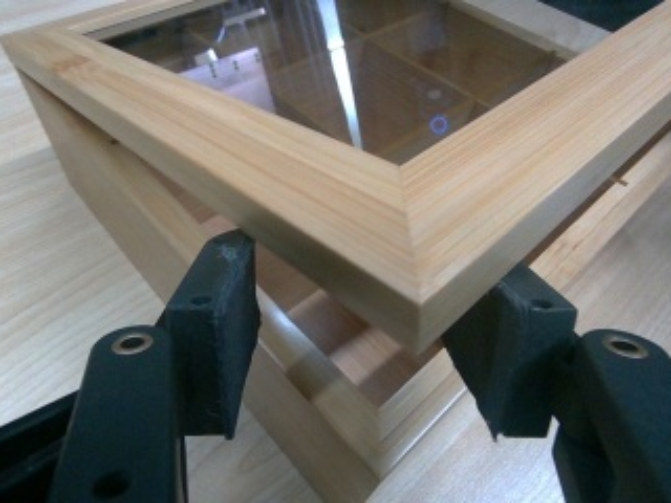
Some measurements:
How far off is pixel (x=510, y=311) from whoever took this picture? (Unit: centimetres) I'd estimate 7.6 centimetres.
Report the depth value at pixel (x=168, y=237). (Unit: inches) 5.7 inches from the camera.
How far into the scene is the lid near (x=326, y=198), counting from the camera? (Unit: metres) Depth: 0.082 metres.
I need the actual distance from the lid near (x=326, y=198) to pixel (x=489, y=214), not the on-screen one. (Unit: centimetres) approx 2.8 centimetres
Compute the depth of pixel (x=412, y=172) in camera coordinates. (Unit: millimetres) That's 86 millimetres.
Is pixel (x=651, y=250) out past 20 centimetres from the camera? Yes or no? Yes.
